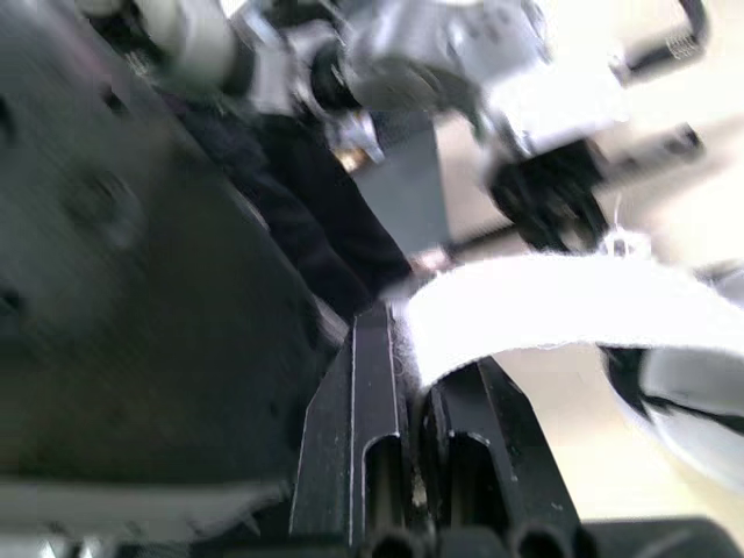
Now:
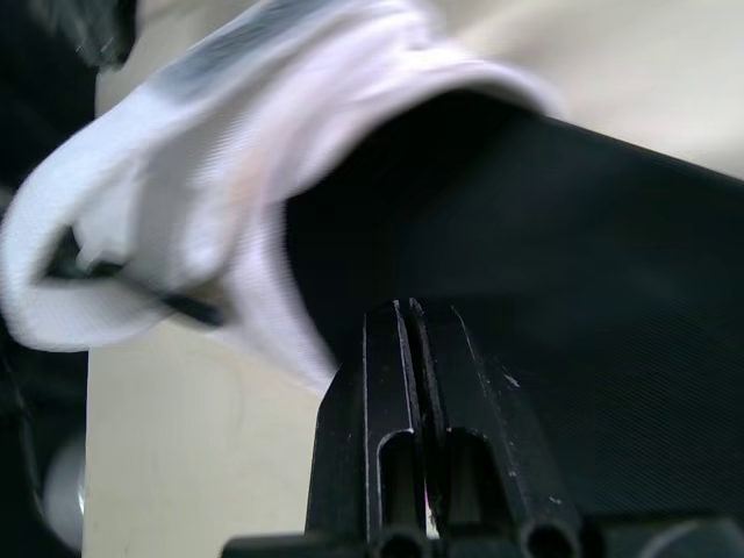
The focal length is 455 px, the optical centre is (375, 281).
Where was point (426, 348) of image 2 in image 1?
on the gripper
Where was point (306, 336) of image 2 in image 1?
out of view
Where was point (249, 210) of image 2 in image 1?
out of view
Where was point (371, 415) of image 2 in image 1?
on the gripper
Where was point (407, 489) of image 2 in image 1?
on the gripper
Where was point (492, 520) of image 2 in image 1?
on the gripper
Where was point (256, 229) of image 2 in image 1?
out of view
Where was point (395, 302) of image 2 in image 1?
on the gripper
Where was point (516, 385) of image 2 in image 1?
on the gripper
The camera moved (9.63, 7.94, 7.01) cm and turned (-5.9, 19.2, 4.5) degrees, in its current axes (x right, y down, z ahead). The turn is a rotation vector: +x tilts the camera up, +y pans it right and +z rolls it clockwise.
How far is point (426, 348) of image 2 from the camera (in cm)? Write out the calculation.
In image 1: it moves with the camera, so can't triangulate
Estimated depth ≈ 7.5 cm
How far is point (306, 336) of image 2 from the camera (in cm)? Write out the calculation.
In image 1: out of view, so can't triangulate
Estimated depth ≈ 10.2 cm
